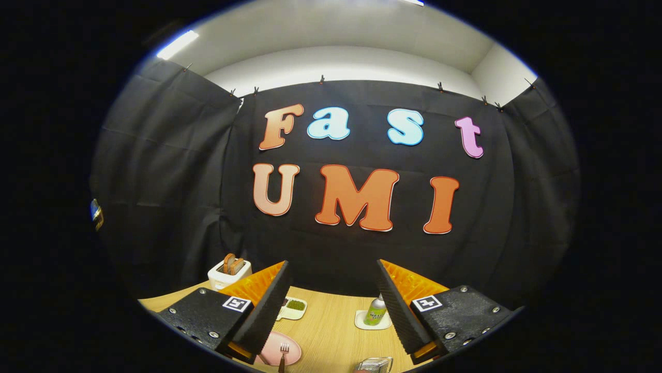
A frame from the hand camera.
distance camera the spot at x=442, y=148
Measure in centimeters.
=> Its depth is about 65.4 cm.
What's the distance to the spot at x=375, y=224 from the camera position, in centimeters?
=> That's 71.6 cm.
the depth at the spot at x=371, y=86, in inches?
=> 29.5 in.
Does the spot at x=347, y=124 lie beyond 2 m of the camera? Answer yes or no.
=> no
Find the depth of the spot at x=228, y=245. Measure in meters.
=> The depth is 0.869 m.
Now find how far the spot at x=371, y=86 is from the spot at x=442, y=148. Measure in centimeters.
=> About 54.3 cm.
